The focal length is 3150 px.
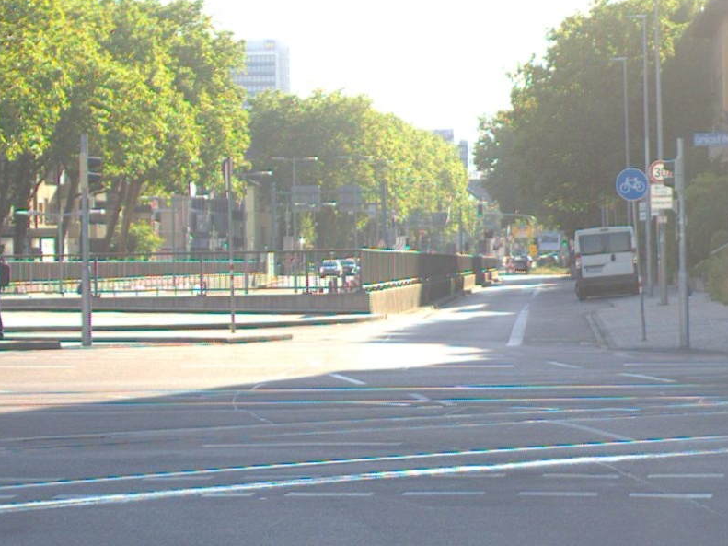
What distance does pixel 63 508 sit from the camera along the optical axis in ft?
61.1

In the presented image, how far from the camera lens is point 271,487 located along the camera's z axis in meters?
20.0

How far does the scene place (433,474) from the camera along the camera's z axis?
68.1ft

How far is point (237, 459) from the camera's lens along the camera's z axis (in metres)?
22.6

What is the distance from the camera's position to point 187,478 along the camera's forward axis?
2085 centimetres

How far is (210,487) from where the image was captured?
65.5 ft
